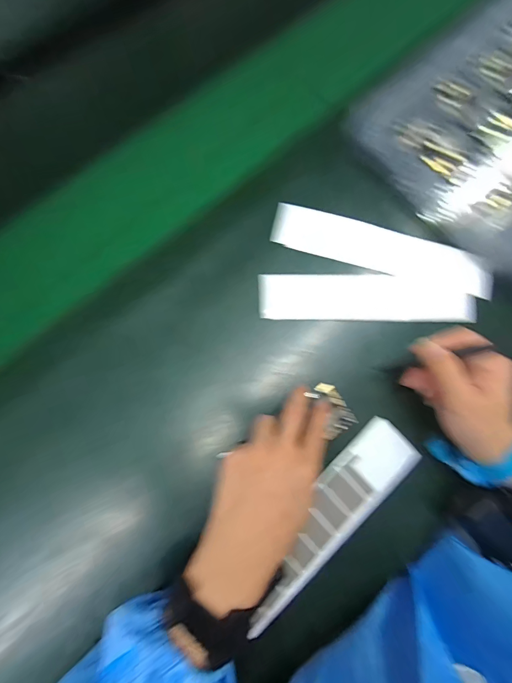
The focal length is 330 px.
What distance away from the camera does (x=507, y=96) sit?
38.2 centimetres

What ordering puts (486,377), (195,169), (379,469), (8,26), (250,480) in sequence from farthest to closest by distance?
1. (8,26)
2. (195,169)
3. (379,469)
4. (486,377)
5. (250,480)

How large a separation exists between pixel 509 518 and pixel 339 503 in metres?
0.138

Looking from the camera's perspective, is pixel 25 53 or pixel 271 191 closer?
pixel 271 191

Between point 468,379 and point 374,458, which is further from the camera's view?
point 374,458

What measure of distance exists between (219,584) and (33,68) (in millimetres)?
832

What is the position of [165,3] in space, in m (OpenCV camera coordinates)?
(-0.178, -0.665, 0.638)

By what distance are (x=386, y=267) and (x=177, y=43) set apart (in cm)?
70.9

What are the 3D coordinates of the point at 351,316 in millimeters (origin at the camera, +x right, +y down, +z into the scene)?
(101, -27, 346)

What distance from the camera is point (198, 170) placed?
1.391 feet

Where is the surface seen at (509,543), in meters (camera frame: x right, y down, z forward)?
(0.210, 0.167, 0.269)

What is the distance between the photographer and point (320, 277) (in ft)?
1.159

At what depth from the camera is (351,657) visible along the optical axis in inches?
9.14

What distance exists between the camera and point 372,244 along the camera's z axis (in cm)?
35.9

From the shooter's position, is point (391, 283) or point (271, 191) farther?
point (271, 191)

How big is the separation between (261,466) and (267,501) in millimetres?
24

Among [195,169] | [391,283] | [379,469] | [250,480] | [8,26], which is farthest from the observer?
[8,26]

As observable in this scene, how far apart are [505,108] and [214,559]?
21.39 inches

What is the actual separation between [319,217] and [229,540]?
32.1 centimetres

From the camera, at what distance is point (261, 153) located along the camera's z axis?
41.1 cm

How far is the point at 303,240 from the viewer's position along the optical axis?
1.179 ft

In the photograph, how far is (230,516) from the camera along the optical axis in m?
0.228

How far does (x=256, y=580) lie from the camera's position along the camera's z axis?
0.696 ft
